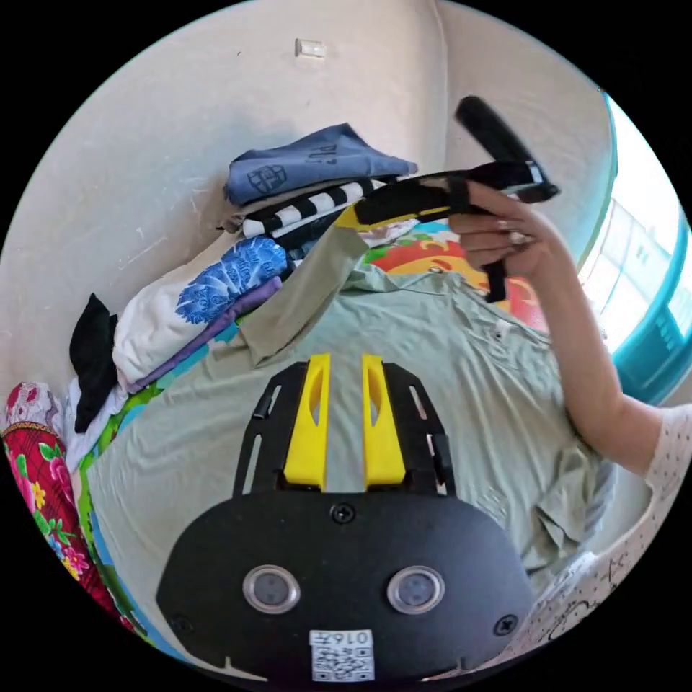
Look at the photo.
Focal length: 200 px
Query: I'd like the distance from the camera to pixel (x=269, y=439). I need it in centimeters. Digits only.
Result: 7.1
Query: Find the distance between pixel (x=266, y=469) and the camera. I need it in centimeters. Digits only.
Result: 6.1
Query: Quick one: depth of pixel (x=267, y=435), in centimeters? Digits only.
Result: 7.2
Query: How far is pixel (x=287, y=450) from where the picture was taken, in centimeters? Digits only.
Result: 6.8
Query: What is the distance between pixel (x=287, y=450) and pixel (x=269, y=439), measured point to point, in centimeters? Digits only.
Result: 0.9
